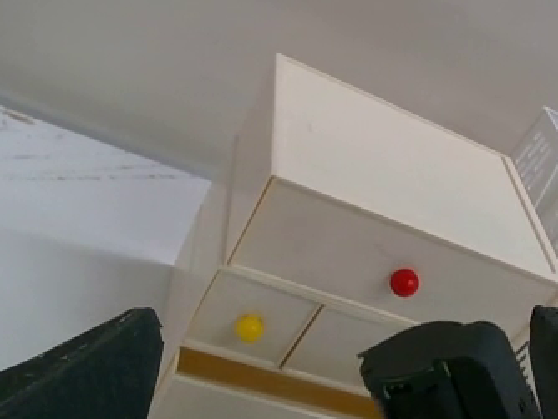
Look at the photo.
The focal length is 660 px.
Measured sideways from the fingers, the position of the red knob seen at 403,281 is 1.2 in to the right.
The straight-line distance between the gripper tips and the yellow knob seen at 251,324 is 12.2 in.
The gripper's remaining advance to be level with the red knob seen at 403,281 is 6.9 in.
